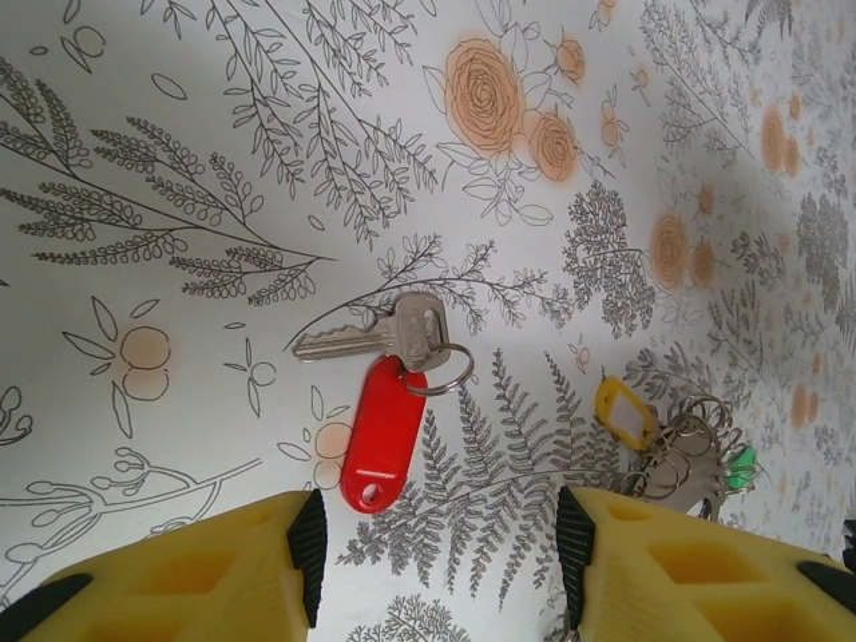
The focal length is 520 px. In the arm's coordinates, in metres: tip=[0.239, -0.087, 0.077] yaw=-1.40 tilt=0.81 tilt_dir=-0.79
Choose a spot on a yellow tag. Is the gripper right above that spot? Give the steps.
Yellow tag: at (625, 408)
Where the gripper would land: (286, 444)
Error right in the image: about 0.173 m
Error up in the image: about -0.014 m (measured in the arm's xy plane; from this camera angle, the point appears above the landing spot)
Image right, in the arm's axes = (cos(yaw), sin(yaw)) = (cos(-1.40), sin(-1.40)) = (0.170, -0.985)
Image up, in the arm's axes = (-sin(yaw), cos(yaw)) = (0.985, 0.170)
Move = error right * image right + error up * image up = 0.173 * (0.170, -0.985) + (-0.014) * (0.985, 0.170) = (0.016, -0.173) m
Goal = tip + move = (0.239, -0.087) + (0.016, -0.173) = (0.255, -0.260) m
Distance to move = sqrt(0.016^2 + (-0.173)^2) = 0.174 m
Lined up (within 0.02 m)? 0.174 >= 0.02, so no
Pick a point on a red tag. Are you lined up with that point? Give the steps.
Red tag: at (381, 431)
Where the gripper would land: (286, 444)
Error right in the image: about 0.029 m
Error up in the image: about -0.001 m
Image right, in the arm's axes = (cos(yaw), sin(yaw)) = (cos(-1.40), sin(-1.40)) = (0.170, -0.985)
Image up, in the arm's axes = (-sin(yaw), cos(yaw)) = (0.985, 0.170)
Move = error right * image right + error up * image up = 0.029 * (0.170, -0.985) + (-0.001) * (0.985, 0.170) = (0.004, -0.029) m
Goal = tip + move = (0.239, -0.087) + (0.004, -0.029) = (0.243, -0.116) m
Distance to move = sqrt(0.004^2 + (-0.029)^2) = 0.029 m
Lined up (within 0.02 m)? 0.029 >= 0.02, so no
